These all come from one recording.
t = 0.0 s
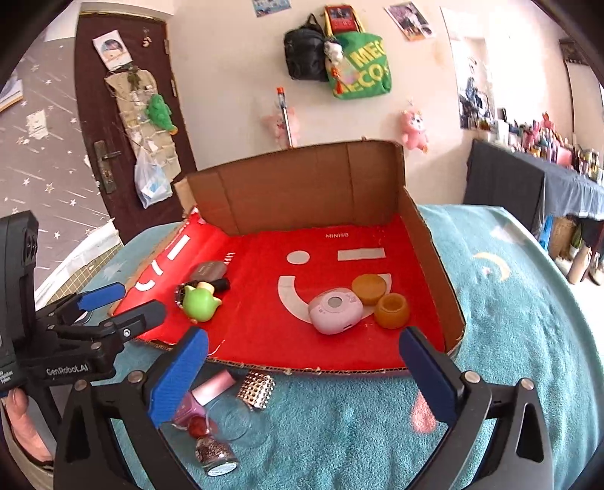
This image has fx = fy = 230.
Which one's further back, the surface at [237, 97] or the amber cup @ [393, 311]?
The surface at [237, 97], I'd say.
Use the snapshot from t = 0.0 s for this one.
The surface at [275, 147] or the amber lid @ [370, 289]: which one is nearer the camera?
the amber lid @ [370, 289]
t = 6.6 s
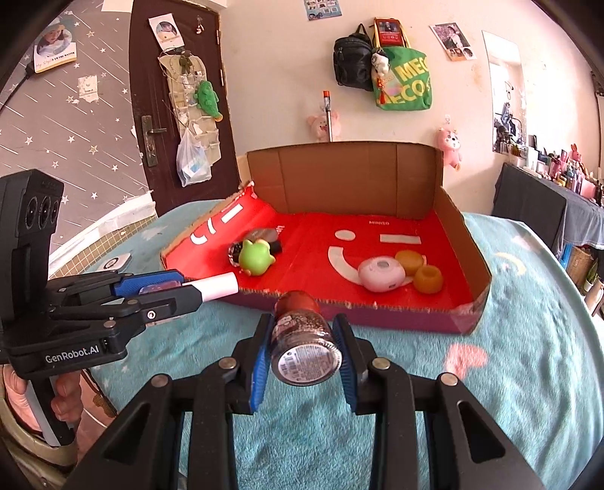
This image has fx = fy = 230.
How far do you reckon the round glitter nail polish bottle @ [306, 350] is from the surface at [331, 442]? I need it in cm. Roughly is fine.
They're about 10 cm apart.
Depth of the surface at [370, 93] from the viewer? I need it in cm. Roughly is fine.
Close to 102 cm.
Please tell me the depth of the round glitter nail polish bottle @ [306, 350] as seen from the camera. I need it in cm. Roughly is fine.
Approximately 9 cm.
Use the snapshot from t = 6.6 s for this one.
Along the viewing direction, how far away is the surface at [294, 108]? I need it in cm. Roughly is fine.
120 cm, roughly.
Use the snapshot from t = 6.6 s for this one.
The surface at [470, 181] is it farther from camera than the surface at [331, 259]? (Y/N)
Y
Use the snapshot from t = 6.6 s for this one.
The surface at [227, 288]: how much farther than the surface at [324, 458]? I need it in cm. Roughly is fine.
Approximately 5 cm.
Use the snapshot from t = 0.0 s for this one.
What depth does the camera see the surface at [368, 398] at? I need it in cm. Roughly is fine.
Close to 16 cm.
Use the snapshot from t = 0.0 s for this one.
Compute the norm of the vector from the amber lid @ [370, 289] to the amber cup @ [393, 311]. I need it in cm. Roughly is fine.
Best guess: 4 cm.
